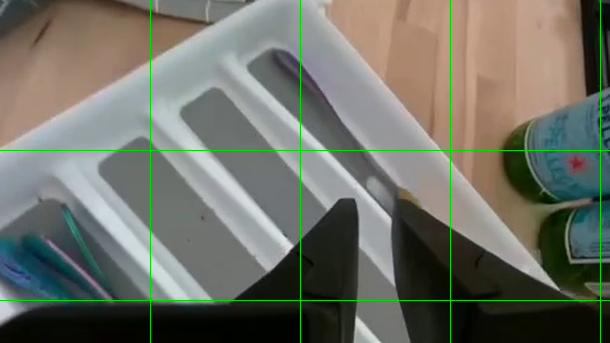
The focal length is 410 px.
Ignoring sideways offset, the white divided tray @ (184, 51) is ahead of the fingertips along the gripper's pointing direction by 6 inches.
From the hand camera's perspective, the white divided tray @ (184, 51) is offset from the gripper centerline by 1 inch up.
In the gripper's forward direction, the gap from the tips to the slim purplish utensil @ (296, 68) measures 9 inches.
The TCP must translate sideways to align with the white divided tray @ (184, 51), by 4 inches to the left.
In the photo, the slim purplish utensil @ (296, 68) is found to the left of the gripper.
